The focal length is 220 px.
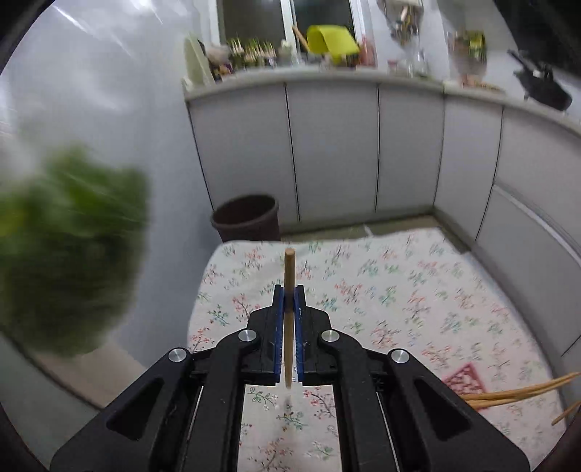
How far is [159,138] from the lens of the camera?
0.508m

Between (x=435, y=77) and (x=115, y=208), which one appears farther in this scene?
(x=435, y=77)

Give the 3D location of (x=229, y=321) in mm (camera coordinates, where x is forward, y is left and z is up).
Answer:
(368, 110, -148)

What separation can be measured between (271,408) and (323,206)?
35.88 inches

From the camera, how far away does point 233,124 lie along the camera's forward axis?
2.590 ft

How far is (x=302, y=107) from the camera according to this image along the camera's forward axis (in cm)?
78.3

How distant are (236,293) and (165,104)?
2.004 feet

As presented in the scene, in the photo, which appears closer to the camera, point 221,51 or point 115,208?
point 115,208

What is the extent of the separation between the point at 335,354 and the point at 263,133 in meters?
0.897

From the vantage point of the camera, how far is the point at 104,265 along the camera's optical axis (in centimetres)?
6.6

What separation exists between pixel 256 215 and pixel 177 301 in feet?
1.628

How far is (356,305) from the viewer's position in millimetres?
395

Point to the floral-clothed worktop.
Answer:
[399,291]

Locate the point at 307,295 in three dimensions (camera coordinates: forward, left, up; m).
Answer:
(0.425, -0.032, -0.111)

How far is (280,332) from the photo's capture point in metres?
0.091

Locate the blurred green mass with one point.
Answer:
(69, 251)

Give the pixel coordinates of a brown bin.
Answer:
[247,218]

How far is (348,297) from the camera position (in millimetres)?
411

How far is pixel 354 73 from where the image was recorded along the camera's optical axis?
2.299 feet

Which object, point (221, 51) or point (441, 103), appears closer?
point (441, 103)
